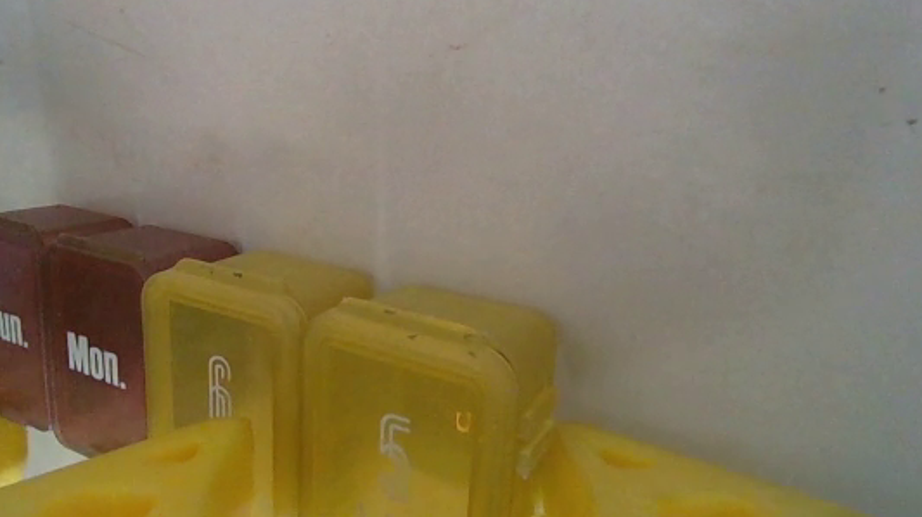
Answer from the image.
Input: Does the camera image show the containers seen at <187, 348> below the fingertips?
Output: No
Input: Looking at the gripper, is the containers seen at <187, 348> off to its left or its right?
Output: Left
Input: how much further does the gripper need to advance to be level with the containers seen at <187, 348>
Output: 0.7 centimetres
